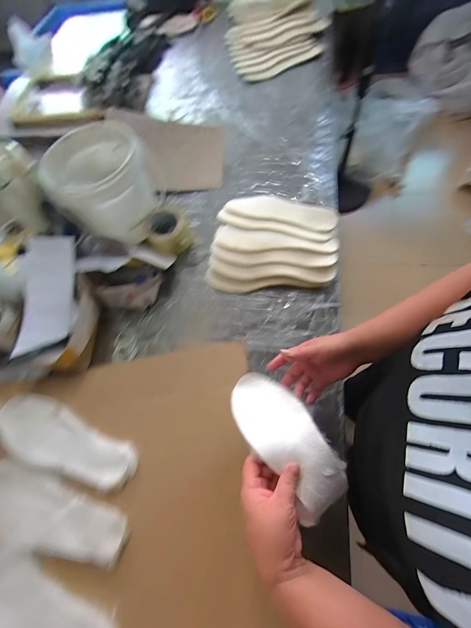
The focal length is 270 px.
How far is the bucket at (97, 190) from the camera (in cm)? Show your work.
Endpoints: (105, 120), (105, 238)
Real size: about 27.2 cm
Apparent size = 238 - 120 = 118 px
Distance from the camera = focal length * real size / apparent size = 270 * 27.2 / 118 = 62.2 cm
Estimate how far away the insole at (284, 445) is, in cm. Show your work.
Endpoints: (244, 375), (331, 506)
Real size: about 22.6 cm
Apparent size = sqrt((331 - 244)^2 + (506 - 375)^2) = 157 px
Distance from the camera = focal length * real size / apparent size = 270 * 22.6 / 157 = 38.9 cm
